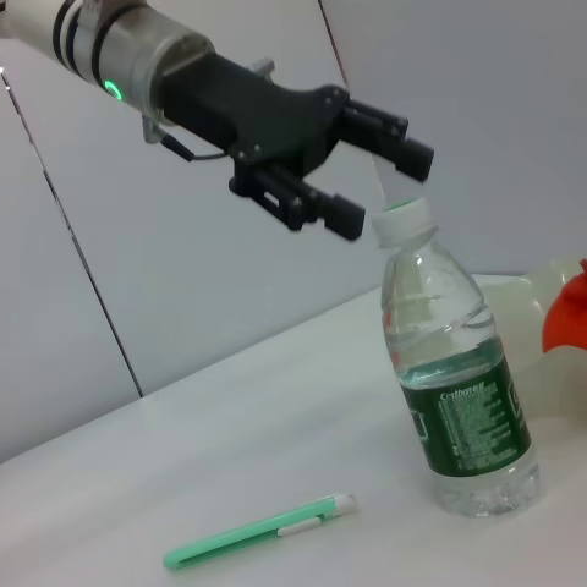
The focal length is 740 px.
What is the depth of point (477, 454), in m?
0.399
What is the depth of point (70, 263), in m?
0.878
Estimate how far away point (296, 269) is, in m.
0.976
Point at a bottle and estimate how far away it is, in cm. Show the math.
Position in the image: (446, 354)
Endpoints: (398, 206), (499, 512)
Span in the image = √((499 − 398)² + (512 − 206)²) = 322 px
True span ≈ 17.6 cm
Distance from the camera = focal length × true span / span in the image = 740 × 17.6 / 322 = 40.4 cm
